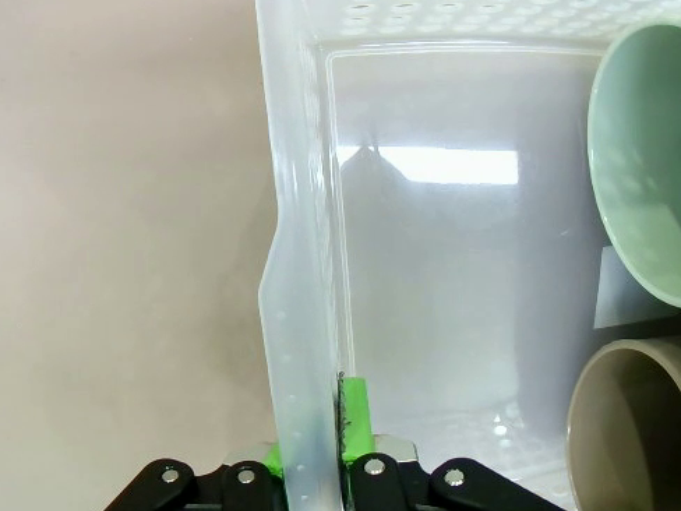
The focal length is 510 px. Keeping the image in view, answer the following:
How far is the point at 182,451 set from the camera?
0.21m

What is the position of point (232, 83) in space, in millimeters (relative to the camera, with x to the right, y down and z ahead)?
(-38, -62, 171)

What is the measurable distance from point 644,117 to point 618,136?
13 mm

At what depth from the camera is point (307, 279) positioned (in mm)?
110

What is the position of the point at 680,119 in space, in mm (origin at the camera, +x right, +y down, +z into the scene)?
(131, -52, 159)

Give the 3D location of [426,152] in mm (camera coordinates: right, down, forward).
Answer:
(31, -37, 180)

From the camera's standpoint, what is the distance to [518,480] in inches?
8.68

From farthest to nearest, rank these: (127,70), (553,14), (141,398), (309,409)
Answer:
1. (141,398)
2. (127,70)
3. (553,14)
4. (309,409)

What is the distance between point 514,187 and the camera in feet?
0.61

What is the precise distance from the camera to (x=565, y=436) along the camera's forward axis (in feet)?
0.71

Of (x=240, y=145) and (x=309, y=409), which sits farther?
(x=240, y=145)

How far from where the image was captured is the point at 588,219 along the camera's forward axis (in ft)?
0.62

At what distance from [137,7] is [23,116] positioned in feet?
0.21

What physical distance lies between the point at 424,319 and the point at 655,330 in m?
0.11

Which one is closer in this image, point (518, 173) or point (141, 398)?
point (518, 173)

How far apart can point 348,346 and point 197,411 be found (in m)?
0.07

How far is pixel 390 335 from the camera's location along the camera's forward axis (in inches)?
7.79

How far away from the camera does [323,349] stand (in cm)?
11.4

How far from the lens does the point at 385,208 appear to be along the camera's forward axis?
185 millimetres

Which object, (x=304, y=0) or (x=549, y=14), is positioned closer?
(x=304, y=0)

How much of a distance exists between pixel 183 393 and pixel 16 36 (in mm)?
167

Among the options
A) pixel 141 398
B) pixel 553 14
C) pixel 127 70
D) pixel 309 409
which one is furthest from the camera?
pixel 141 398

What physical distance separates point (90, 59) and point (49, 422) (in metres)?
0.17
